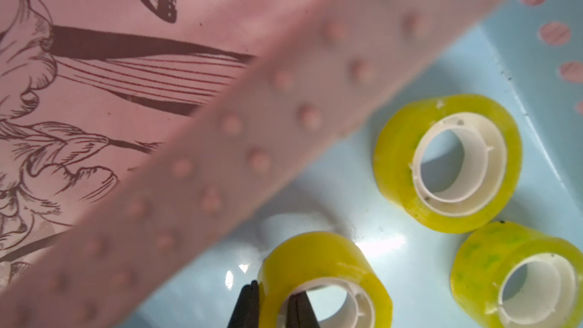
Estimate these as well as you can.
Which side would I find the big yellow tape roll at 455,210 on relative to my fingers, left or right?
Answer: right
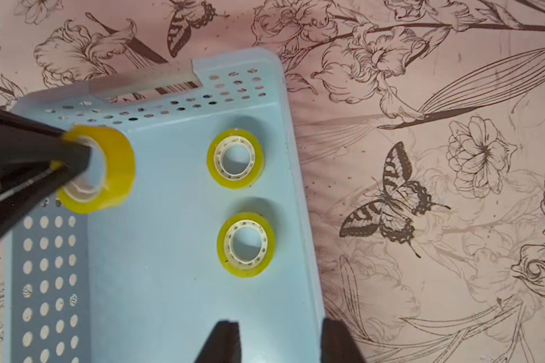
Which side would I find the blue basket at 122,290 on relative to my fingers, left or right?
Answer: left
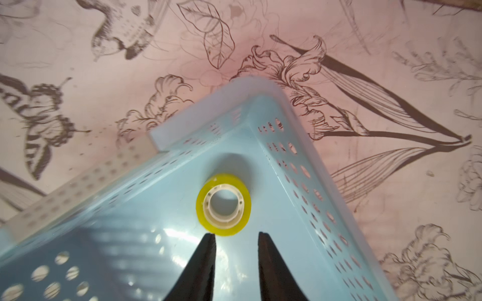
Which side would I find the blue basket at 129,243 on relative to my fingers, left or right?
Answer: left
